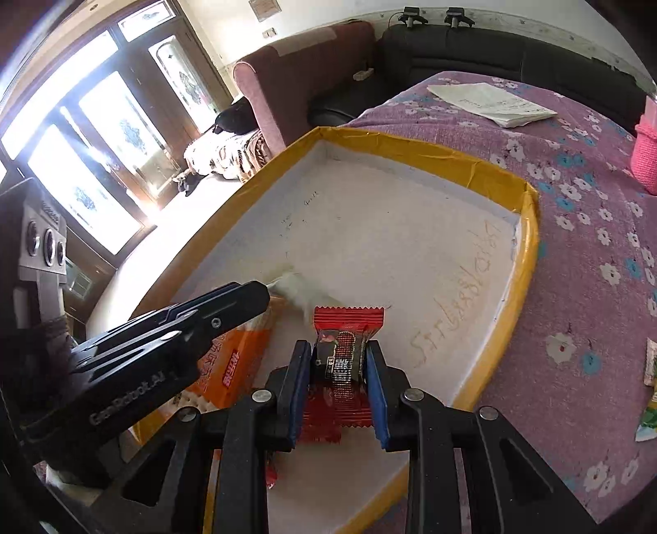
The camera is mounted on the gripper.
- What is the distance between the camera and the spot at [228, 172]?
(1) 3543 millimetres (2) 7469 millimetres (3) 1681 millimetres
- (3)
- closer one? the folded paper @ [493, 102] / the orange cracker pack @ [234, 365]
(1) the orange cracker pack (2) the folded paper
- (1)
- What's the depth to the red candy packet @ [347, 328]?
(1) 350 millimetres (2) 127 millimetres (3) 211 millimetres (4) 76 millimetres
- (2)
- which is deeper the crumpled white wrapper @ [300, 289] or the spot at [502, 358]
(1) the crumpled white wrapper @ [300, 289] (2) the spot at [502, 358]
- (1)
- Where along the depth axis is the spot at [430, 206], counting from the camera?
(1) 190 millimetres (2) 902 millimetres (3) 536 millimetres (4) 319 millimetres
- (1)
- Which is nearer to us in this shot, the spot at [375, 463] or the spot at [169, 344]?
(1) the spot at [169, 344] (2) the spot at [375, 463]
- (1)
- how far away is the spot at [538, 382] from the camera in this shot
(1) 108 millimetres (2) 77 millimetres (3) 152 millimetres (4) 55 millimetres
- (1)
